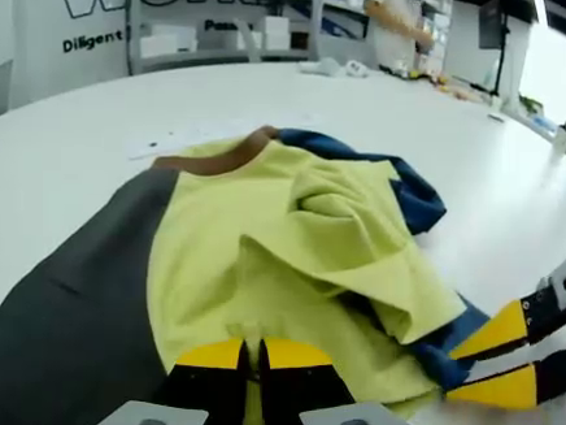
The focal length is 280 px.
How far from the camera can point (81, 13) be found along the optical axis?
1.31 metres

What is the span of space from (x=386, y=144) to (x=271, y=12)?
276.7 cm

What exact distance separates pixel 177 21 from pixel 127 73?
63.5 cm

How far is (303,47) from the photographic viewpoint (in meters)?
2.59

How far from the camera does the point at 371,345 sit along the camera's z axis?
10.8 cm

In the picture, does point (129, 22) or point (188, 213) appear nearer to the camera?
point (188, 213)

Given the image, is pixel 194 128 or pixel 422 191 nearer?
pixel 422 191

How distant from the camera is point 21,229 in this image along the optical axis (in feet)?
0.50

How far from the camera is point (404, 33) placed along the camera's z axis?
1194 millimetres

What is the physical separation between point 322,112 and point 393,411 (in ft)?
1.40

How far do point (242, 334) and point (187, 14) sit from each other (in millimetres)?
2651

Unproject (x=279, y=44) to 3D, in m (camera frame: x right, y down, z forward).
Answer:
(0.004, -1.411, 2.030)

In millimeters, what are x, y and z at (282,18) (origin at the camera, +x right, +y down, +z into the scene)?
(36, -1618, 1908)

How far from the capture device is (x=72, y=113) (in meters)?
0.39

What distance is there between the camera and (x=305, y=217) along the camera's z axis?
0.13 metres

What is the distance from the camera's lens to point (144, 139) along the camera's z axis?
0.30m

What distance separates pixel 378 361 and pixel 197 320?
8.8 centimetres

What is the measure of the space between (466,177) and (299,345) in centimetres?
34.3

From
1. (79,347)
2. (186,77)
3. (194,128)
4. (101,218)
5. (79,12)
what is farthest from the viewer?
(79,12)

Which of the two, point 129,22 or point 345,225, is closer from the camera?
point 345,225

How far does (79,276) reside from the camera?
0.428 ft

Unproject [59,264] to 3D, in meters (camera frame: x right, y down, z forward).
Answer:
(-0.145, 0.034, 0.134)

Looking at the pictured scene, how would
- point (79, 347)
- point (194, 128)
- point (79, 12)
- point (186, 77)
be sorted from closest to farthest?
point (79, 347)
point (194, 128)
point (186, 77)
point (79, 12)
